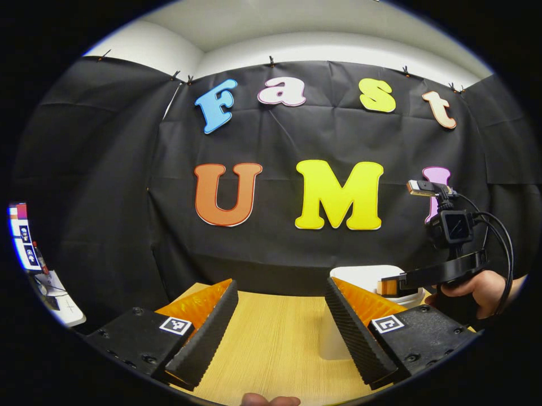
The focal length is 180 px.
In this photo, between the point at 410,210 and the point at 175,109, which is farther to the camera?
the point at 175,109

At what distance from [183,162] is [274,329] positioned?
793 mm

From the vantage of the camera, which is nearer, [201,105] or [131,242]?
[131,242]

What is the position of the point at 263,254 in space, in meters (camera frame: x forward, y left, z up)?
(0.665, 0.031, -0.221)

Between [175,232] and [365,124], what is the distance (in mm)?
954

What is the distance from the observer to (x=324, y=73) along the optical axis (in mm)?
636

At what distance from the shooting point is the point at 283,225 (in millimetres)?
659

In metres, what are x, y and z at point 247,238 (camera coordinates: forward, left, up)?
(0.675, 0.093, -0.152)

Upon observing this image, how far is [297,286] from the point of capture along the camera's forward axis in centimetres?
64.3

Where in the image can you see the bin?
[362, 277]

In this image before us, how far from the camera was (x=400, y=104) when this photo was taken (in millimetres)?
558

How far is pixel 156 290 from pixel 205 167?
71.0cm

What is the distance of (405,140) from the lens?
1.887 ft

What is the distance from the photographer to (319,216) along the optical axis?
64.3 centimetres

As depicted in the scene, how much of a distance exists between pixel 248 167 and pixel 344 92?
0.584 meters

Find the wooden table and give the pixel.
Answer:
(275, 344)

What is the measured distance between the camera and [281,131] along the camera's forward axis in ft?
2.207

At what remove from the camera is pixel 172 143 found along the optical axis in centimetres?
69.5

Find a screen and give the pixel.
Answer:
(23, 242)

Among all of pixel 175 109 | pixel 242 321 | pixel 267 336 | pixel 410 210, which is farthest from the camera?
pixel 175 109
